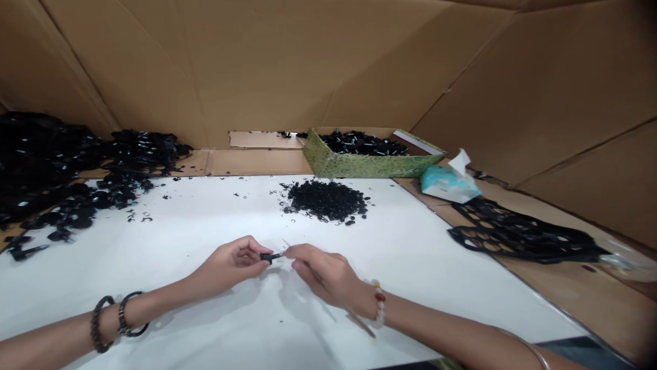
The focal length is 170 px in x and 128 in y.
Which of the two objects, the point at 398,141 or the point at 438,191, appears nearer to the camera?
the point at 438,191

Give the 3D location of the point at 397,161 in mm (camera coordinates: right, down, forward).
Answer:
(158, -77, 525)

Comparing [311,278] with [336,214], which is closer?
[311,278]

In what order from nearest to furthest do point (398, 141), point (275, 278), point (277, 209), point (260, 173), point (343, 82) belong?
point (275, 278) < point (277, 209) < point (260, 173) < point (343, 82) < point (398, 141)

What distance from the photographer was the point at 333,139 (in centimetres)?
57.1

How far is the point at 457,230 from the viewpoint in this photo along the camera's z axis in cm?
47.8

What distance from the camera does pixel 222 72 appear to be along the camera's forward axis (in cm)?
34.9

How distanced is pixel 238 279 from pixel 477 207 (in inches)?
23.08

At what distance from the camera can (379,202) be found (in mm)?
496

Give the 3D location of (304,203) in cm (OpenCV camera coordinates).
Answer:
(-5.3, 5.4, 40.0)

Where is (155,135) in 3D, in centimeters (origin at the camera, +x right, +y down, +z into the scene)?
(-45.9, -18.6, 34.6)

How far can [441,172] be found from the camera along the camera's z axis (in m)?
0.584

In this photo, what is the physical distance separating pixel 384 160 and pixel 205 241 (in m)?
0.468

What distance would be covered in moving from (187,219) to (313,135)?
1.457ft

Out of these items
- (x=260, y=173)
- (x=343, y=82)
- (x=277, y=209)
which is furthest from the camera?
(x=343, y=82)

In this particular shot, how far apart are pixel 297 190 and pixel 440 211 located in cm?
34.2

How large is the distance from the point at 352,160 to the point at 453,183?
24.5 centimetres

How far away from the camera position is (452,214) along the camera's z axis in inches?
21.03

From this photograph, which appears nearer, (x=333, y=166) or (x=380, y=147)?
(x=333, y=166)

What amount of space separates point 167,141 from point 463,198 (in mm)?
764

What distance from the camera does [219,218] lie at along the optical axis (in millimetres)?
300

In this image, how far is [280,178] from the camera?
0.462 metres

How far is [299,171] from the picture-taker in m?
0.515
